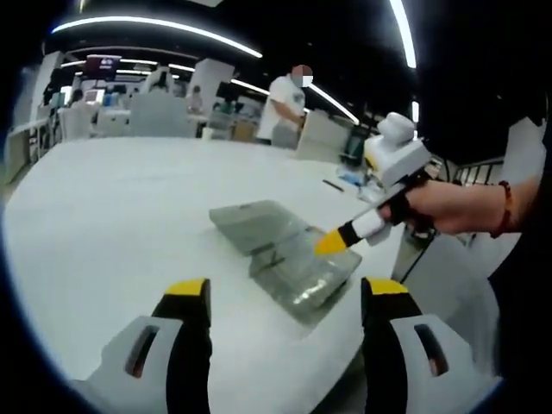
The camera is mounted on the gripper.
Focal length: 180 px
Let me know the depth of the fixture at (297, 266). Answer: The depth is 10.8 inches.
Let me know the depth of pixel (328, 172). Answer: The depth is 47.0 inches.
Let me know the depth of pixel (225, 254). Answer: The depth is 11.1 inches.
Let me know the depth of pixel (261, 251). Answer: The depth is 10.2 inches.
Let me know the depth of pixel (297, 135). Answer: The depth is 68.7 inches.
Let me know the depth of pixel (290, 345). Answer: The depth is 6.6 inches.
